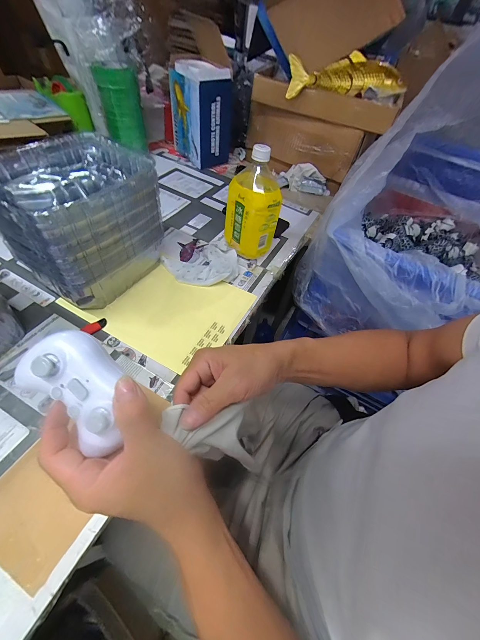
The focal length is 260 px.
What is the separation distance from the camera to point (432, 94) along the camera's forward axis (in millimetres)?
647

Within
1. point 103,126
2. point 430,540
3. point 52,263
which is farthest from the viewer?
point 103,126

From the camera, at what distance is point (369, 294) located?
48.4cm

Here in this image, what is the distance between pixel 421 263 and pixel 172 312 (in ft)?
1.480

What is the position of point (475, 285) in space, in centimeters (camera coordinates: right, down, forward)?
(39.6, -5.8, 43.5)

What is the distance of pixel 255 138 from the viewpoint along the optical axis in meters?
0.823

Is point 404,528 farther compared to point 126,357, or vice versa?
point 126,357

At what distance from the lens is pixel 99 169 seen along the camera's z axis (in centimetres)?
40.3

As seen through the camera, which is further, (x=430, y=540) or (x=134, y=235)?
(x=134, y=235)

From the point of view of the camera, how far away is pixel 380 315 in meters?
0.507

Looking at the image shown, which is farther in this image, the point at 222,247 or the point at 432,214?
the point at 432,214

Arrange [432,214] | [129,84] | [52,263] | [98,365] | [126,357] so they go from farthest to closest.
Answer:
[432,214] → [129,84] → [126,357] → [52,263] → [98,365]

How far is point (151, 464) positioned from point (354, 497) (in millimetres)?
180

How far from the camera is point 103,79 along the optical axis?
641mm

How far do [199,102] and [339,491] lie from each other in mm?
855

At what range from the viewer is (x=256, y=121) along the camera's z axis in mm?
764

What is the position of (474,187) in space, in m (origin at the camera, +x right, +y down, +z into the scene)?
(0.850, -0.481, 0.937)

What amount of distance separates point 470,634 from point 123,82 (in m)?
1.007

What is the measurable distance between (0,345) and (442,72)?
1.030 meters

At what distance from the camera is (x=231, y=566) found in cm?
21.7

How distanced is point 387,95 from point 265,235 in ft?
1.730

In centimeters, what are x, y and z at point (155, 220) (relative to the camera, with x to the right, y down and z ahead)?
(-14.7, -17.4, 45.1)

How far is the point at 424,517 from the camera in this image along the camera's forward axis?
0.562 feet
